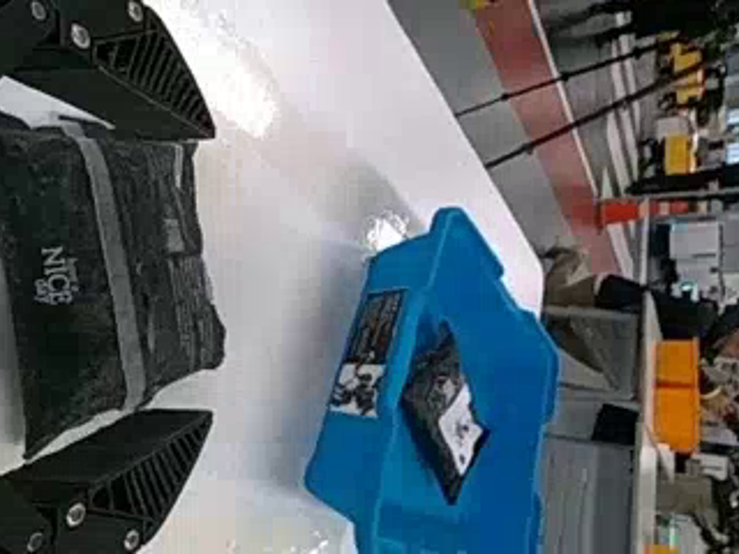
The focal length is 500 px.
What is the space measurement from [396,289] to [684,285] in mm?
9158

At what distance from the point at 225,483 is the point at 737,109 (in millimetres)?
9724

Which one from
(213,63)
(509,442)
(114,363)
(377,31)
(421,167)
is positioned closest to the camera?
(114,363)

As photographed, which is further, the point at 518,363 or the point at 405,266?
the point at 518,363

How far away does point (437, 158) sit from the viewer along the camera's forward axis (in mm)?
497

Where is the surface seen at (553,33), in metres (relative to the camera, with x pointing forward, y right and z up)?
(3.307, 1.245, 1.655)

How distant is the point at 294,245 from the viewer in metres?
0.332

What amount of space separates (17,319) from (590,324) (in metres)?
2.452

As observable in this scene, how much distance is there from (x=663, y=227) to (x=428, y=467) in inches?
349.80

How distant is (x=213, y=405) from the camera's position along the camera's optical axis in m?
0.278

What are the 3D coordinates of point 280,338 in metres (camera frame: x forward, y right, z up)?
(0.319, -0.056, -0.039)

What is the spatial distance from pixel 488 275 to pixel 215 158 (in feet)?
0.807

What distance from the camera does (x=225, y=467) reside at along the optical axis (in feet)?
0.930

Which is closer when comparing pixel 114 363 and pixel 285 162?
pixel 114 363

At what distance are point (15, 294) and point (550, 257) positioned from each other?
11.818 feet

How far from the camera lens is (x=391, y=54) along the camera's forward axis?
432mm

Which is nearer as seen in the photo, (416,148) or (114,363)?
(114,363)

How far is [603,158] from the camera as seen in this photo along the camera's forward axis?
4916 millimetres

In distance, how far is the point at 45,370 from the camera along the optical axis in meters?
0.200

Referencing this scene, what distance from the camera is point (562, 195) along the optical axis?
3761mm

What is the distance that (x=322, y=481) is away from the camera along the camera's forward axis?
31.7cm

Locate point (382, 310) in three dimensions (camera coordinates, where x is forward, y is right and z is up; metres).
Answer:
(0.349, 0.009, -0.023)

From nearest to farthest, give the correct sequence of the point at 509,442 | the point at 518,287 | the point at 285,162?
the point at 285,162
the point at 509,442
the point at 518,287
